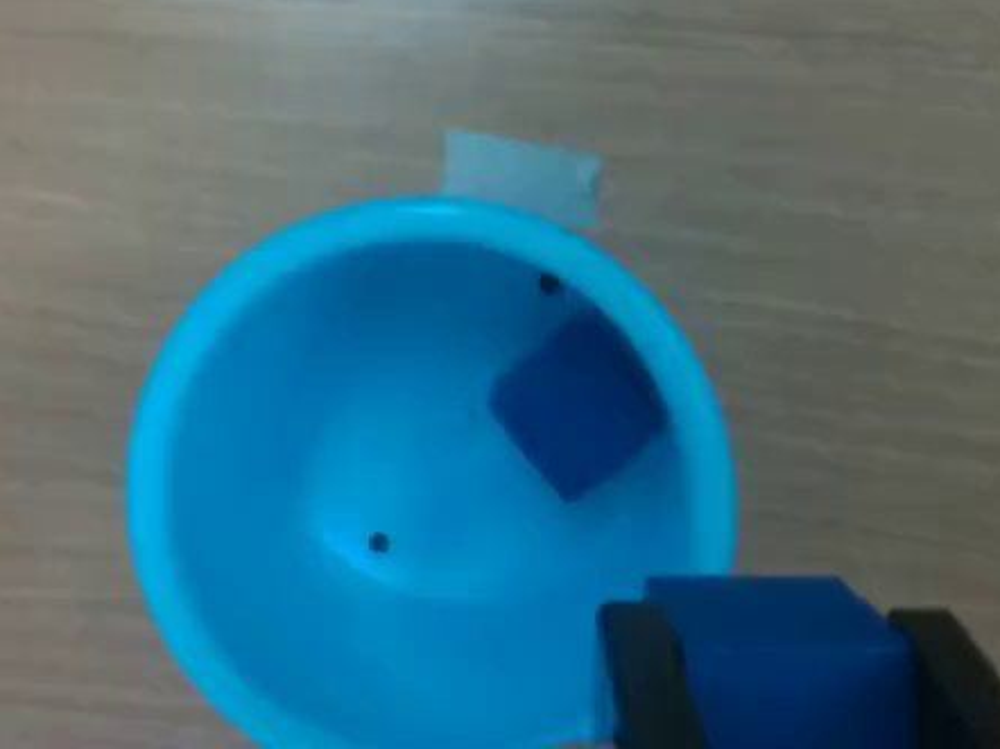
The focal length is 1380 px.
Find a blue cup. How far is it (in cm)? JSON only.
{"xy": [365, 573], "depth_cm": 29.5}
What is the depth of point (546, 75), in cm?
29.5
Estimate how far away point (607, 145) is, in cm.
29.5
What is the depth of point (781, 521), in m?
0.297
